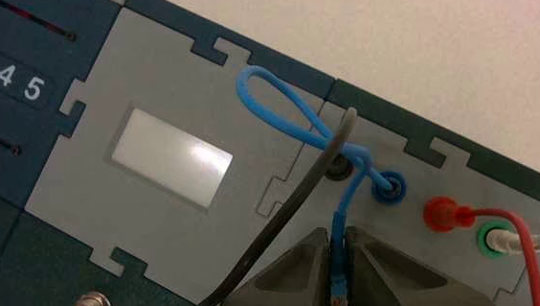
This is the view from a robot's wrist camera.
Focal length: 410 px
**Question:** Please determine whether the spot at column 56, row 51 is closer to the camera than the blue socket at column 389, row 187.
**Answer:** No.

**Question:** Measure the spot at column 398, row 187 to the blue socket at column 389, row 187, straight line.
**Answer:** Roughly 0.4 centimeters in a straight line.

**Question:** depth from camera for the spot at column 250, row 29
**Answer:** Close to 27.3 centimeters.

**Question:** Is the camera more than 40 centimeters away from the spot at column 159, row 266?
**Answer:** No.

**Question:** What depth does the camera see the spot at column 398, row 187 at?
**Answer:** Estimated at 15.9 centimeters.

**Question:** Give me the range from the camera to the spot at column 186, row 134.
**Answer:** That's 18.2 centimeters.

